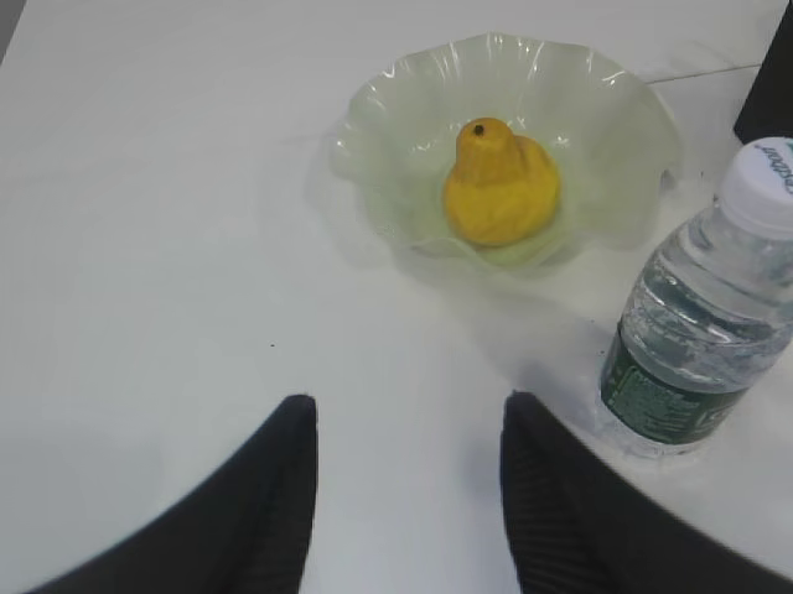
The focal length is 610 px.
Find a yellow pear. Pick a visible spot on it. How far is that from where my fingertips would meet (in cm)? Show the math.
Where the fingertips would meet: pixel (409, 437), depth ≈ 12.0 cm
Yellow pear: pixel (501, 185), depth ≈ 36.4 cm
Forward = object depth - fingertip depth = 36.4 - 12.0 = 24.4 cm
Right of the fingertips ≈ 6.0 cm
Down from the fingertips ≈ -8.7 cm
Straight-line distance = sqrt(forward^2 + right^2 + down^2) = sqrt(24.4^2 + 6.0^2 + (-8.7)^2) = 26.6 cm
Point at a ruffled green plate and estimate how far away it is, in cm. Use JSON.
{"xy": [371, 113], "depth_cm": 43.5}
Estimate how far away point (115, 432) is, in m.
0.35
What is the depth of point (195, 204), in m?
0.46
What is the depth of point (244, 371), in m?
0.37
